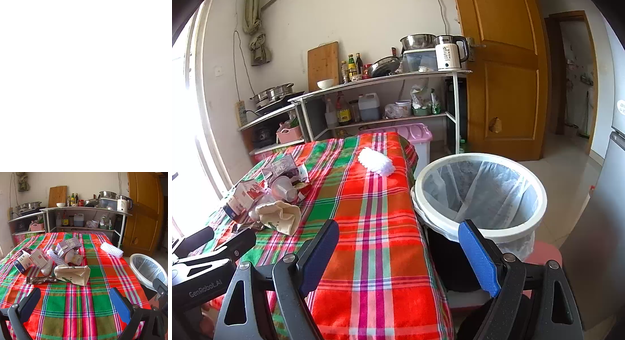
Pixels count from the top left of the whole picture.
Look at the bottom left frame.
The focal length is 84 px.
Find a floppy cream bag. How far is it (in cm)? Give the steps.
Pixel: (72, 274)
Edges: (54, 269), (89, 276)
Size in pixels = sqrt((89 - 54)**2 + (276 - 269)**2) = 36 px
Actual size ~ 9.6 cm
Depth = focal length * actual size / size in pixels = 84 * 9.6 / 36 = 22.4 cm
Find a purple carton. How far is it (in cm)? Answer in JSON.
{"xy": [68, 248], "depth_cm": 23.5}
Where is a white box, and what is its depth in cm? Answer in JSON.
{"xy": [38, 258], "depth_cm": 22.2}
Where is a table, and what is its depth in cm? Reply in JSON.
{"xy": [70, 316], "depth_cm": 14.7}
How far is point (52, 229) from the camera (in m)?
1.123
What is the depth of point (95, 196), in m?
1.016
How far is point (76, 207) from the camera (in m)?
0.809
